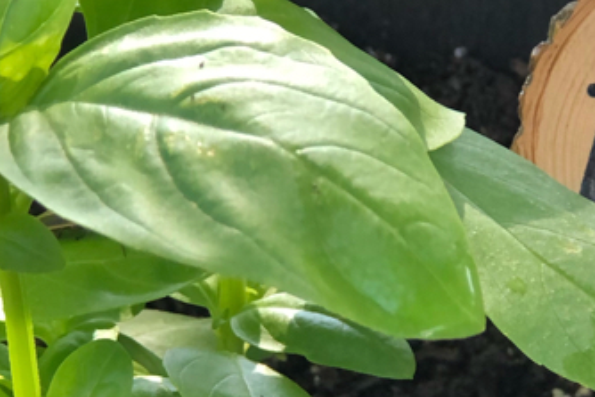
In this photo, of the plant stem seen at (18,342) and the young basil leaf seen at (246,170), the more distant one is the plant stem.
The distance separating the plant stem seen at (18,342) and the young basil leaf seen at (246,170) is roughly 6.0 cm.
